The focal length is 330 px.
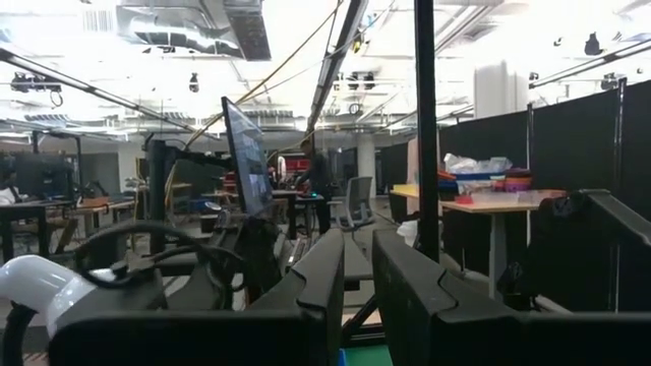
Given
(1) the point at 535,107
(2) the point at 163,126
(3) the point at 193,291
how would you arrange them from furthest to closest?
(2) the point at 163,126, (1) the point at 535,107, (3) the point at 193,291

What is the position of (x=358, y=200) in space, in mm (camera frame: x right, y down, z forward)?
(426, 207, 4686)

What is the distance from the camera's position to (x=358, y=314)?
79.0cm

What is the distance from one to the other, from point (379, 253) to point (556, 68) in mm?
4892

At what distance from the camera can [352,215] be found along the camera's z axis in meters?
4.584

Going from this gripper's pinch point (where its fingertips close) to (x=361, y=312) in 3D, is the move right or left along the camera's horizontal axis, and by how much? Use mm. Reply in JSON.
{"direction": "right", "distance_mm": 69}

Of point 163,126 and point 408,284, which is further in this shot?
point 163,126

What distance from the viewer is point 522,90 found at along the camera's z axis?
378.5 centimetres

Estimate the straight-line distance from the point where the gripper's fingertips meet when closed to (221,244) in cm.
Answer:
38.9

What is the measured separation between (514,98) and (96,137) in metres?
5.450

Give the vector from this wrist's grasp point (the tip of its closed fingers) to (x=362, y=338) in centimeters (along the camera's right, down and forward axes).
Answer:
(7.2, 34.7, 68.2)

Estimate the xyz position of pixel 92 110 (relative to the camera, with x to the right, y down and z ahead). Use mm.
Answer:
(-3259, -1047, 4497)

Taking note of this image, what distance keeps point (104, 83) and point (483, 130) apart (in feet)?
15.201

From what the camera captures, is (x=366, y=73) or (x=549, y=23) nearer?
(x=549, y=23)

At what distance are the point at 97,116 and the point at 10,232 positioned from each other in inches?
69.70

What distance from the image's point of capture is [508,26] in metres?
3.958

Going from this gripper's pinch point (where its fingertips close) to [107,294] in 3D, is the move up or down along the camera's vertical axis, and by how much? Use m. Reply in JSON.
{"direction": "down", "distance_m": 0.116}

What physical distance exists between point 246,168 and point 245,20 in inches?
110.68

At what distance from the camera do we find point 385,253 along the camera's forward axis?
88 mm

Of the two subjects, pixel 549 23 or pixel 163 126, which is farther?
pixel 163 126

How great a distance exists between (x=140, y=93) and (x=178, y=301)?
16.620 ft

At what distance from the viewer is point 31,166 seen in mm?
3438

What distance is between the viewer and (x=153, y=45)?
3.625 meters

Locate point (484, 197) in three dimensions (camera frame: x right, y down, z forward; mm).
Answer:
(1108, 82, 2329)

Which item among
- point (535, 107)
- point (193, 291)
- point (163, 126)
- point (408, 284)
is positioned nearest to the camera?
point (408, 284)

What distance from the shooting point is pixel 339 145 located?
17.438 feet

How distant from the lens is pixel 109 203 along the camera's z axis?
14.213ft
